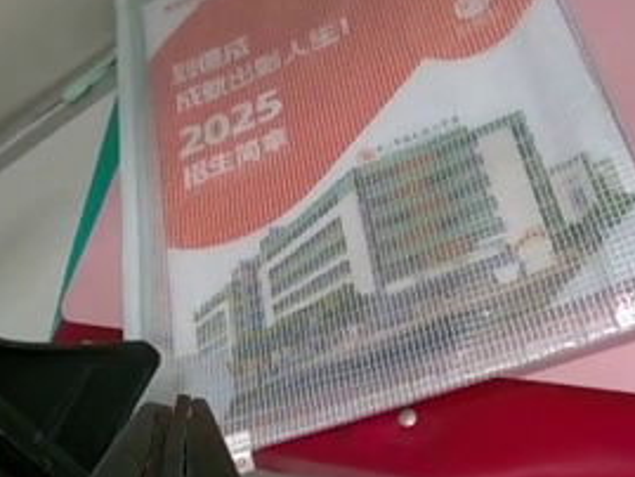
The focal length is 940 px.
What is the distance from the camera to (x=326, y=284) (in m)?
0.408

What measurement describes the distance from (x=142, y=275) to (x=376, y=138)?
0.131 m

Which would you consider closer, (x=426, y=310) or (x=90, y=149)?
(x=426, y=310)

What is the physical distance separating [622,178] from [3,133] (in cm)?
41.5

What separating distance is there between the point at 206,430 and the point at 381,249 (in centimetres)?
28.5

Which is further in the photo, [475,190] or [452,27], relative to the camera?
[452,27]

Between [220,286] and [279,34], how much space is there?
0.493 ft

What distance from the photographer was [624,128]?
1.260 feet

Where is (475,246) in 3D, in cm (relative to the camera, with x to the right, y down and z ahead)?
(6.3, 0.4, 38.7)

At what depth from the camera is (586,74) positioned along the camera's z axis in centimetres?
40.4

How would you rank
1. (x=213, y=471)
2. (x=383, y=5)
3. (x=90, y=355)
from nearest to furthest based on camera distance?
(x=213, y=471) < (x=90, y=355) < (x=383, y=5)

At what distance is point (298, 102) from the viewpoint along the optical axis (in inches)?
18.63

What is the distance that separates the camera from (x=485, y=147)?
410 mm

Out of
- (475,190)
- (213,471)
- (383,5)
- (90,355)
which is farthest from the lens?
(383,5)

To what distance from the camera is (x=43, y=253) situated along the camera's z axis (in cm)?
54.4

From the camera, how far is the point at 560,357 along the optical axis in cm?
35.2

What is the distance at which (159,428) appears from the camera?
0.409ft

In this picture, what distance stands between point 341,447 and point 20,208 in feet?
0.979

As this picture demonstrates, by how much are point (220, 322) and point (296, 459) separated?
0.257 feet

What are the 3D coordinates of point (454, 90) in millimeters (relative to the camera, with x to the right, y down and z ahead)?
(60, -66, 433)

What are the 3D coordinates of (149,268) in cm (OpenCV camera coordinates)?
(-8.3, 1.5, 45.7)

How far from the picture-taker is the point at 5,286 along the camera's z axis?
548 mm

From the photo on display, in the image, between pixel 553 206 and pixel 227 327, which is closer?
pixel 553 206
